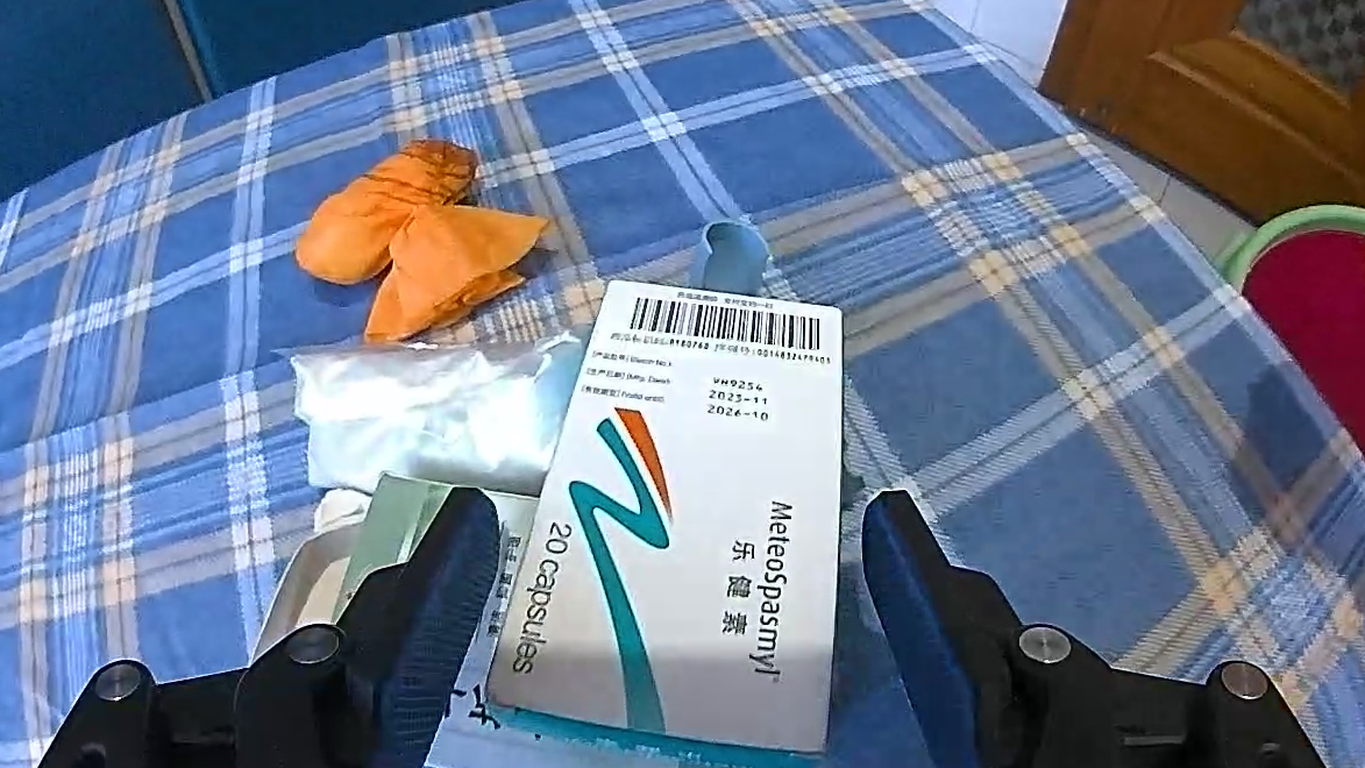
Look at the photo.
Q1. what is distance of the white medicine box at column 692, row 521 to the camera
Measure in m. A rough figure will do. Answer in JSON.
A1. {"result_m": 0.11}

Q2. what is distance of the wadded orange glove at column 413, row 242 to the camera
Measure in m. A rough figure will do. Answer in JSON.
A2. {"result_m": 0.18}

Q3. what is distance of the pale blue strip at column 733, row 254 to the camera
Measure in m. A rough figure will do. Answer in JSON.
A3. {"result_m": 0.18}

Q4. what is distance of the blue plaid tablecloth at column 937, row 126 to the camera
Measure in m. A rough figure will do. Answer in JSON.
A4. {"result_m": 0.25}

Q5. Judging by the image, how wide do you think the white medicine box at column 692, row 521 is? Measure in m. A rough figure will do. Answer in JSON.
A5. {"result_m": 0.05}

